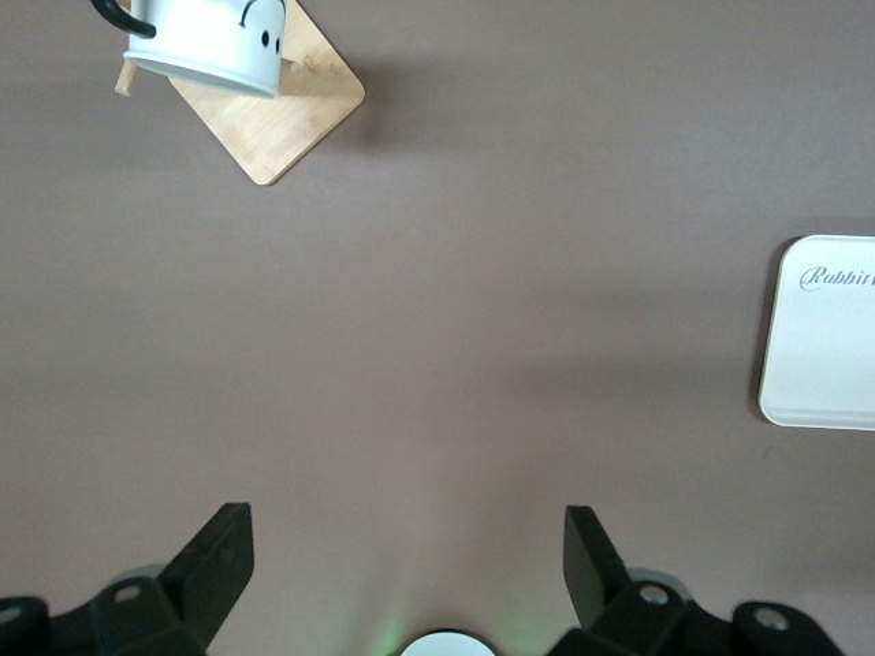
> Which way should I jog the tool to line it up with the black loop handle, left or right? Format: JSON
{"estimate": "left"}
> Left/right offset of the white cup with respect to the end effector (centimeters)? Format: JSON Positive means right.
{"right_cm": -11.9}
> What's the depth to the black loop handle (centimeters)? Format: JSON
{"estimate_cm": 30.0}
